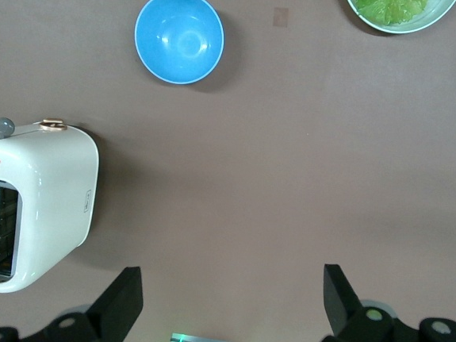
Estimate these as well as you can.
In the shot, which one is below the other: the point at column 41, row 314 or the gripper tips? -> The point at column 41, row 314
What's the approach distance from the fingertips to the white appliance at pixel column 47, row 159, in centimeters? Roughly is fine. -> 25 cm
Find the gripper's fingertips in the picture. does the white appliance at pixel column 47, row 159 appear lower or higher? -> Higher
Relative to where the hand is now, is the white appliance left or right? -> Left
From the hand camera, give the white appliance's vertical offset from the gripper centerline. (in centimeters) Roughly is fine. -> Up: 3 cm
